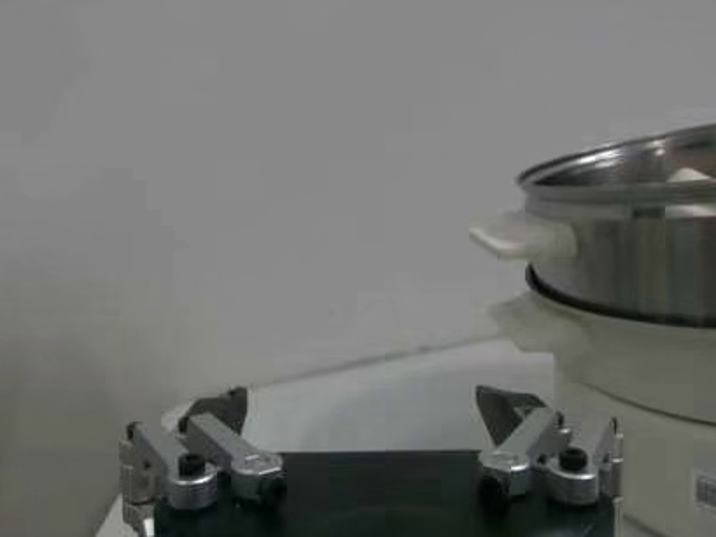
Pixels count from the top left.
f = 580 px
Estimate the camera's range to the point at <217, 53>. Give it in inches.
~25.1 in
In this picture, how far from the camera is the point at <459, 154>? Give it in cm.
~68.0 cm
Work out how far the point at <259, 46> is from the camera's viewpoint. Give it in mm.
~638 mm
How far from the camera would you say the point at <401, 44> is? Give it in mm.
~648 mm
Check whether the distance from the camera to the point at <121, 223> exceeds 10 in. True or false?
True
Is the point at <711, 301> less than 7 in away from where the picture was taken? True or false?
False
